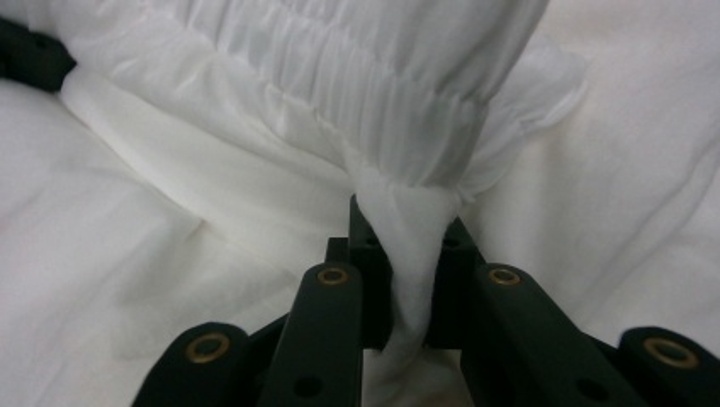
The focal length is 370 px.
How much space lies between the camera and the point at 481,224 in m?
0.107

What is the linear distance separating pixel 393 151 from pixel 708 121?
129 millimetres

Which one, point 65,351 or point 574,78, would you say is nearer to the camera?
point 65,351

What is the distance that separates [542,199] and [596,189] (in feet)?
0.051

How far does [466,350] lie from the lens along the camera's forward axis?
0.077 meters

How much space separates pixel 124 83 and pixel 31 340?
94 millimetres

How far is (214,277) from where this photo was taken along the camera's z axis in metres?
0.109

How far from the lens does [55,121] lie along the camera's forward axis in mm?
153

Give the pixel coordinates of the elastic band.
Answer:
[357, 58]

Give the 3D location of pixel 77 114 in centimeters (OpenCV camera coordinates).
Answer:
(-12.1, -3.8, 15.7)

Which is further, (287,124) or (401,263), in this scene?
(287,124)

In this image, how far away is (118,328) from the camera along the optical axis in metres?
0.096

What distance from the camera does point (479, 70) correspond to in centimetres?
7.3

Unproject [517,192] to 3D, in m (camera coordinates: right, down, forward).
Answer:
(0.047, -0.003, 0.109)

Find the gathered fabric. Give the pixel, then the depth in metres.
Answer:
(408, 221), 0.080 metres

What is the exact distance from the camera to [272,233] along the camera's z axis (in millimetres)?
114

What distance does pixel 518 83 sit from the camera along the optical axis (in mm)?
125

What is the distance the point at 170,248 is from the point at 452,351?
0.085 meters
